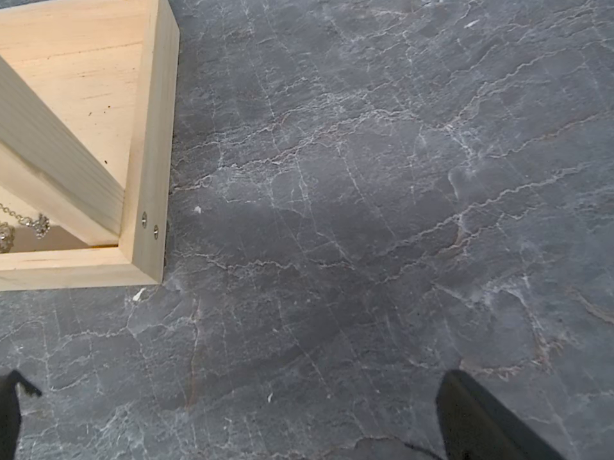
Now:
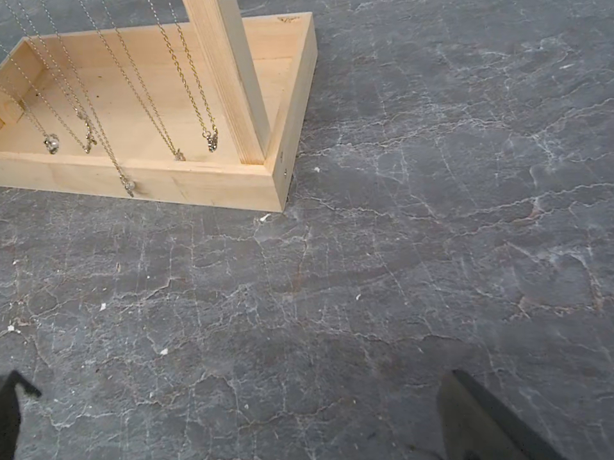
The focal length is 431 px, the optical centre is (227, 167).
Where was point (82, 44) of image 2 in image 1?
out of view
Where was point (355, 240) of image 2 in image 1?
[257, 311]
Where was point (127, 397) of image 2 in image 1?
out of view
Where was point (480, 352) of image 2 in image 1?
[423, 452]
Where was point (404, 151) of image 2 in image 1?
[302, 168]
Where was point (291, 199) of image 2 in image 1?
[170, 261]
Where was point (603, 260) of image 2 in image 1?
[542, 292]
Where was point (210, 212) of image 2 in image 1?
[65, 297]
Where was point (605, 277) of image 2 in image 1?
[547, 315]
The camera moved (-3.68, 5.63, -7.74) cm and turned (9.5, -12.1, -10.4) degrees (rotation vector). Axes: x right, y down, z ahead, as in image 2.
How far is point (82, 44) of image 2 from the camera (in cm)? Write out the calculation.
Same point in image 1: out of view, so can't triangulate
Depth by eye ≈ 43.5 cm
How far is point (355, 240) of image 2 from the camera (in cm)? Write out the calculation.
Same point in image 1: (257, 311)
Lens distortion: small, but non-square pixels can throw off triangulation
Depth by eye ≈ 25.3 cm
